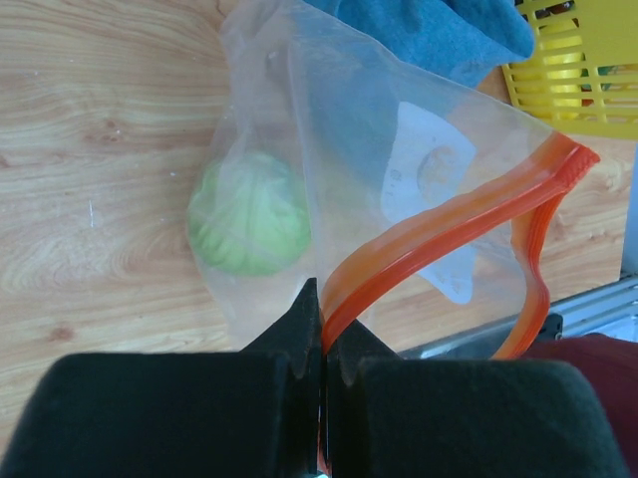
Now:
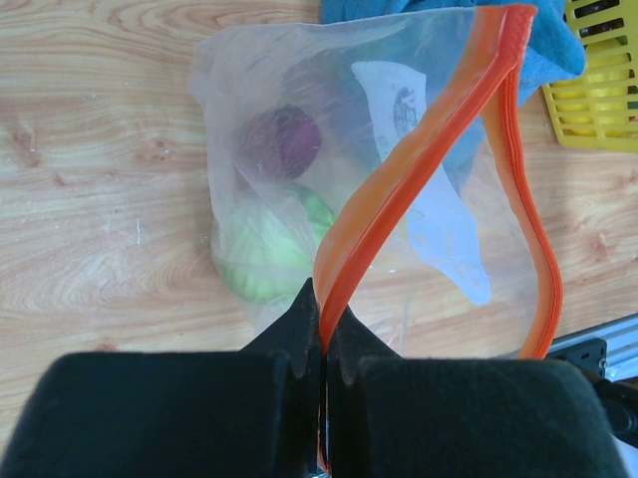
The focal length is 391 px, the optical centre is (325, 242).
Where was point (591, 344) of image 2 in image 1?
[549, 319]
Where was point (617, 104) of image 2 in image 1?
[571, 86]
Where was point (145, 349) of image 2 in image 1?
[103, 332]
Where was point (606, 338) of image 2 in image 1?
[563, 313]
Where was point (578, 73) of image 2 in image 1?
[527, 55]
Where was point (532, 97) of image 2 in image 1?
[489, 78]
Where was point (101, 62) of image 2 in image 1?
[41, 37]
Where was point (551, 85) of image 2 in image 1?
[510, 66]
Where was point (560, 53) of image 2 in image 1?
[510, 35]
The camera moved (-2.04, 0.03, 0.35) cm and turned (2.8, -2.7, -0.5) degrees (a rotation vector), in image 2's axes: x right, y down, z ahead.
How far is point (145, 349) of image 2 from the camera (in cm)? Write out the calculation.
Match in image 1: (103, 332)
Lens distortion: small
With the camera's turn undone = (103, 332) rotated by (-2.8, 2.7, 0.5) degrees = (123, 348)
Shift in x = 123 − 145 = -22 px
Pixels from centre = 123 − 325 = -202 px
Depth = (focal length × move right − pixels from centre × move ahead) / shift = (391 × (-2.04) − (-202) × 0.35) / (-22) = (-797.64 − (-70.7)) / (-22) = -726.94 / (-22) = 33.0 cm
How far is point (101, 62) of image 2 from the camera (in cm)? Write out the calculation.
Match in image 1: (41, 37)
Lens distortion: small
With the camera's turn undone = (41, 37) rotated by (-2.8, 2.7, 0.5) degrees = (76, 64)
Shift in x = 76 − 101 = -25 px
Pixels from centre = 76 − 325 = -249 px
Depth = (focal length × move right − pixels from centre × move ahead) / shift = (391 × (-2.04) − (-249) × 0.35) / (-25) = (-797.64 − (-87.15)) / (-25) = -710.49 / (-25) = 28.4 cm
